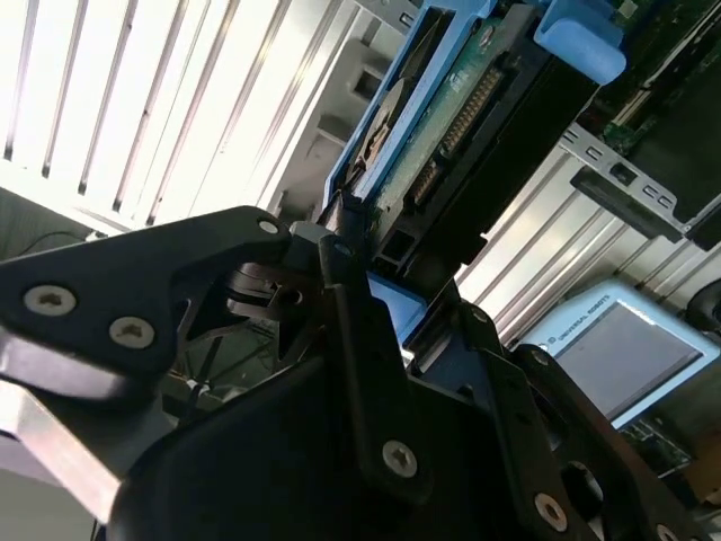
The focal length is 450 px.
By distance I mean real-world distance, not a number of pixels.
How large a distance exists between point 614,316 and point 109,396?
1.941ft

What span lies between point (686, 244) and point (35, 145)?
29.52 inches

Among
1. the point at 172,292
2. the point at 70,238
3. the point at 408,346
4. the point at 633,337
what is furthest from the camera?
the point at 70,238

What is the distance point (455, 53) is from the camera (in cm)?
13.4

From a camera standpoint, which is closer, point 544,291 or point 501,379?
point 501,379

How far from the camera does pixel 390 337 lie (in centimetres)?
9.0

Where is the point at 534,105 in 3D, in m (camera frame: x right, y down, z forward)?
(0.043, -0.040, 0.108)

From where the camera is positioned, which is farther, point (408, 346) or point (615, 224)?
point (615, 224)

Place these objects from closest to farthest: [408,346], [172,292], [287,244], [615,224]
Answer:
1. [172,292]
2. [287,244]
3. [408,346]
4. [615,224]

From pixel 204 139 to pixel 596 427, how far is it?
46.5cm

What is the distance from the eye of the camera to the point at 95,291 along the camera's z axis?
71 mm

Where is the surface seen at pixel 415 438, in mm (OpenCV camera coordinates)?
(9, 27, 70)

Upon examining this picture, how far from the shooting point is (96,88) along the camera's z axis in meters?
0.447

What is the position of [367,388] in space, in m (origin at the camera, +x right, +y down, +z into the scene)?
(0.002, 0.020, 0.074)

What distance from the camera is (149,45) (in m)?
0.425

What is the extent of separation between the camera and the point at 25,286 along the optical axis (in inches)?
2.58

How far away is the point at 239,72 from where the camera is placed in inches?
17.20

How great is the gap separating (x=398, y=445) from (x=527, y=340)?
1.792 ft

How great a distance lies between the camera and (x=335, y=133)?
0.426 meters

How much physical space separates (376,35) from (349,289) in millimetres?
389

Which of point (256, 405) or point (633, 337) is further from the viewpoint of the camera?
point (633, 337)

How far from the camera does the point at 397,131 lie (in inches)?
6.10
